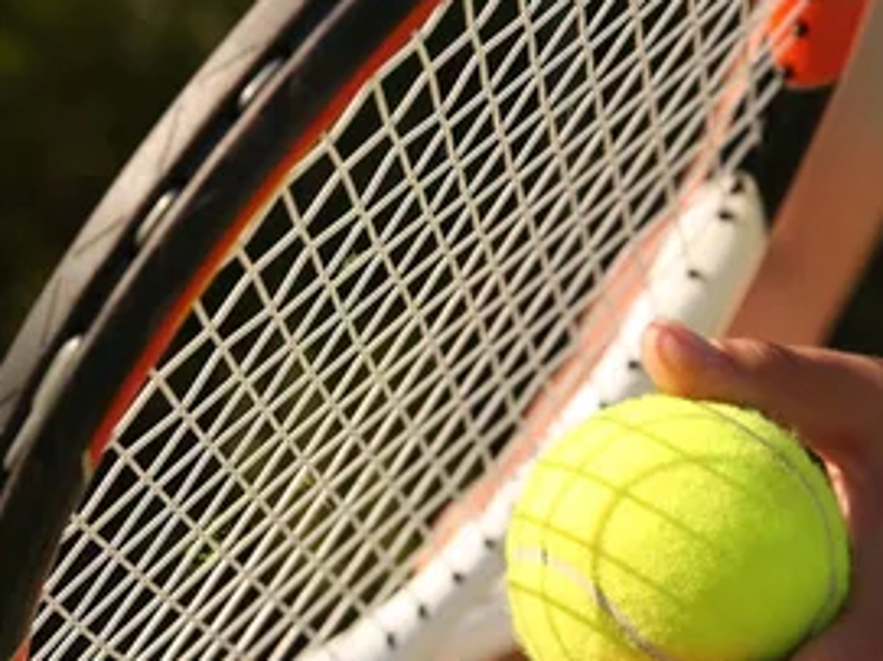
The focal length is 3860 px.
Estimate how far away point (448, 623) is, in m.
0.953
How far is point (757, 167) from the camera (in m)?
0.961
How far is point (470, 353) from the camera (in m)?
0.964
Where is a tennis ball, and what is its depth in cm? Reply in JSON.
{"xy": [672, 545], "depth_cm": 76.4}
